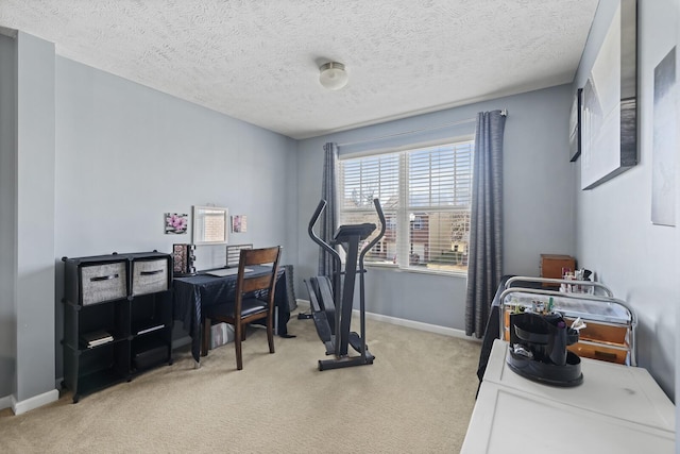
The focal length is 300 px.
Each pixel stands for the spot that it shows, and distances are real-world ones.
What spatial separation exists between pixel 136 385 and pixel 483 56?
3.67 metres

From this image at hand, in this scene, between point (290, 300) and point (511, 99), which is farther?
point (290, 300)

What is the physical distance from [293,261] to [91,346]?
8.47 feet

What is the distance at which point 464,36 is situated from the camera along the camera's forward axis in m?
2.05

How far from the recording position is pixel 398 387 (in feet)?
7.27

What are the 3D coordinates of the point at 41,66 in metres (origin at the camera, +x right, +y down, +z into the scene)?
(-2.08, -1.12, 2.06)

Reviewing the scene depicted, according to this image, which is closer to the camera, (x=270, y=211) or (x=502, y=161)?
(x=502, y=161)

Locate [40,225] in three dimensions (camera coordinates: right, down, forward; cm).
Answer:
(-208, -1, 205)

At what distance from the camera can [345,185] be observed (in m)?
4.06

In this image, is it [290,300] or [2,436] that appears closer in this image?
[2,436]

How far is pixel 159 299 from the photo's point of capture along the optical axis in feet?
8.85

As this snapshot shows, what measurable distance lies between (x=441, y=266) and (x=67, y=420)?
3.31m

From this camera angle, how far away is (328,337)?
2.83 meters

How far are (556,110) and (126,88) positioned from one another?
389 centimetres

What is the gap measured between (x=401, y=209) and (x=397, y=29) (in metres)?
2.01

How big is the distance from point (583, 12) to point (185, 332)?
414 centimetres

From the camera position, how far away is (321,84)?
2.60 m

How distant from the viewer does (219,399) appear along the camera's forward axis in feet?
6.79

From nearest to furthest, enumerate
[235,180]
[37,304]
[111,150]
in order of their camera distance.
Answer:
[37,304], [111,150], [235,180]

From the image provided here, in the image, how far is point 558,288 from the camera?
2.25 m

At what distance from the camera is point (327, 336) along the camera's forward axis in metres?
2.84

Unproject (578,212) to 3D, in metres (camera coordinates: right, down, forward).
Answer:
(1.96, -0.12, 2.43)

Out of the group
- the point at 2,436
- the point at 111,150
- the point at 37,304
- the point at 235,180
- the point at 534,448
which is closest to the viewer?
the point at 534,448
